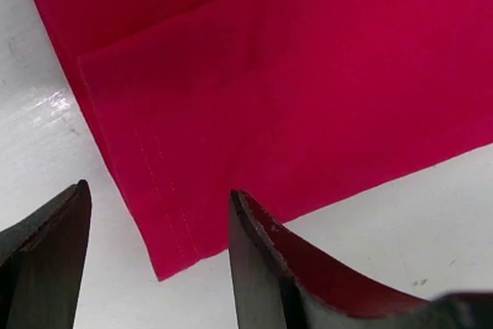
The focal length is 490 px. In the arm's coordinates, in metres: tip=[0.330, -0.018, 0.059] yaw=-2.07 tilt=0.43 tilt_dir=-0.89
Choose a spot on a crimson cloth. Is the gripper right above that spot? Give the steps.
Crimson cloth: pixel (298, 22)
Spot straight below the gripper: (144, 134)
Offset right in the picture ≈ 0.059 m
Offset up in the picture ≈ 0.040 m
Picture right, in the arm's axes = (cos(yaw), sin(yaw)) = (cos(-2.07), sin(-2.07)) = (-0.479, -0.878)
Picture up, in the arm's axes = (-sin(yaw), cos(yaw)) = (0.878, -0.479)
Move = offset right × picture right + offset up × picture up = 0.059 × (-0.479, -0.878) + 0.040 × (0.878, -0.479) = (0.007, -0.071) m
Target = tip + move = (0.330, -0.018) + (0.007, -0.071) = (0.337, -0.089) m
Length of the move = √(0.007² + (-0.071)²) = 0.071 m
Lined up (within 0.02 m)? 0.071 ≥ 0.02, so no
